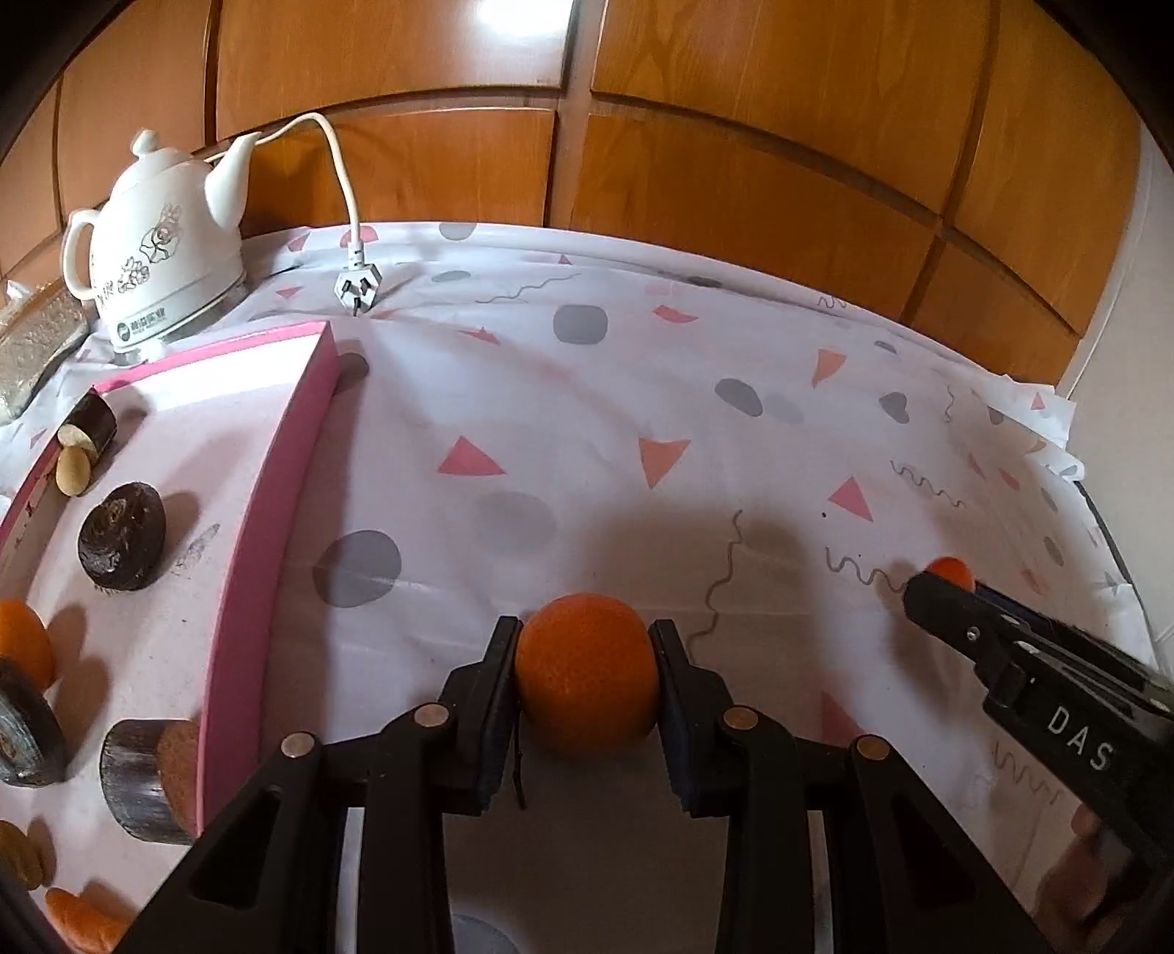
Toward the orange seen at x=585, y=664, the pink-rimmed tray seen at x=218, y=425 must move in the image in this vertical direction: down.
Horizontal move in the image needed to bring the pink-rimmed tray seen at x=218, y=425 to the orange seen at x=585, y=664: right.
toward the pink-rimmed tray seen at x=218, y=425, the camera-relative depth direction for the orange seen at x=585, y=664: farther
